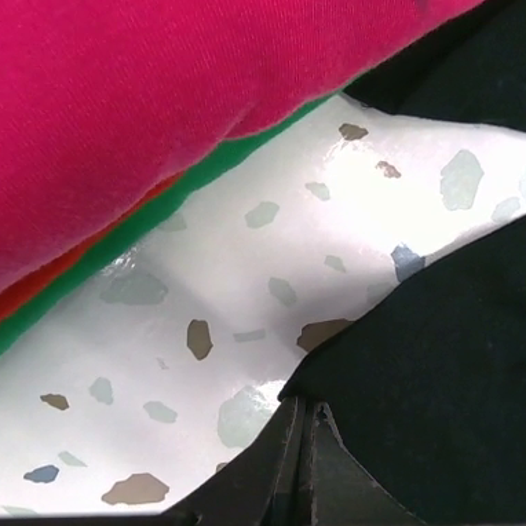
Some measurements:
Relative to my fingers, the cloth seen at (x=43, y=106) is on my left.
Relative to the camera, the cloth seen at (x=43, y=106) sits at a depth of 6.8cm.
